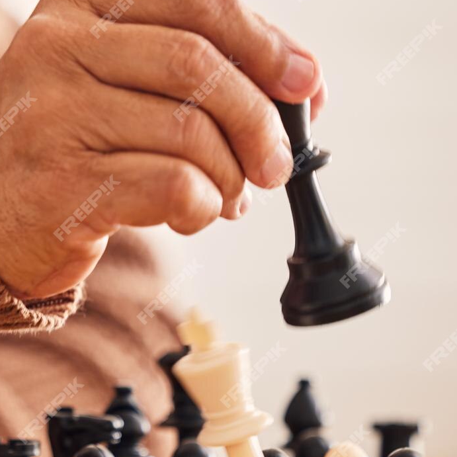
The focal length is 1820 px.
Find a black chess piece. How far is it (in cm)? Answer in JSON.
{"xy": [320, 241], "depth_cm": 60.8}
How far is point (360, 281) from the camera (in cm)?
59.6
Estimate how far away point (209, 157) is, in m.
0.575
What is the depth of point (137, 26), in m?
0.572
